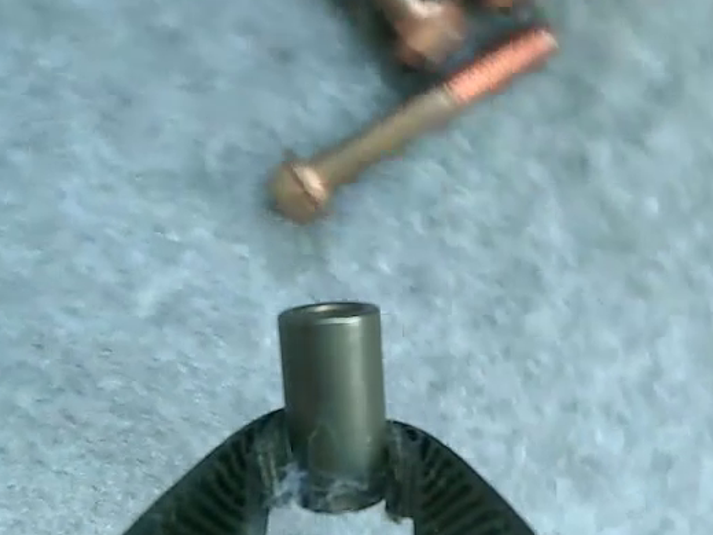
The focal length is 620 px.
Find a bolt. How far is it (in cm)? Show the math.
Position in the image: (301, 184)
Edges: (276, 205), (527, 32)
Size in pixels = √((527 − 276)² + (205 − 32)²) = 305 px
True size ≈ 7.2 cm
Distance = focal length × true size / size in pixels = 620 × 7.2 / 305 = 14.6 cm
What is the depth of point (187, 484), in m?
0.097
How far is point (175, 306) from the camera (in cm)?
17.0
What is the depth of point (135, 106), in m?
0.155
